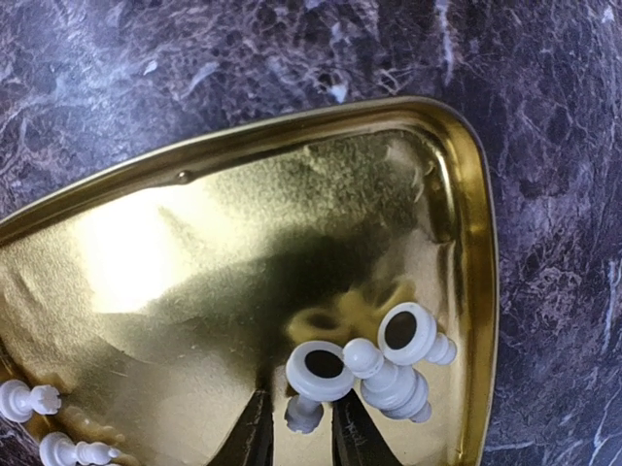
Operator: Is the distance from the camera to the point at 474,373 greater than the distance to the point at 74,42?
Robot: Yes
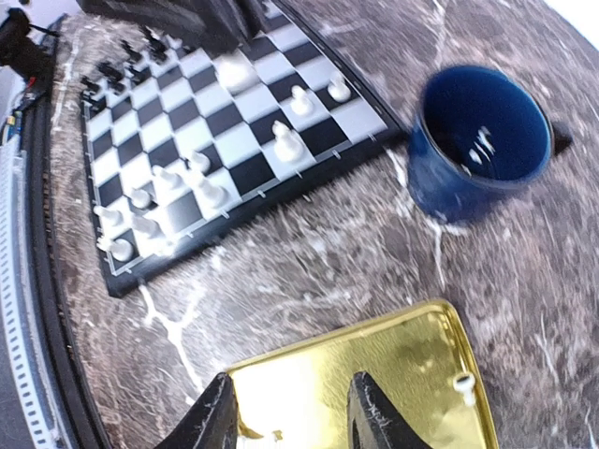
Operator: Is the distance from the camera to the point at 468,358 greater than the distance to the point at 109,165?
Robot: No
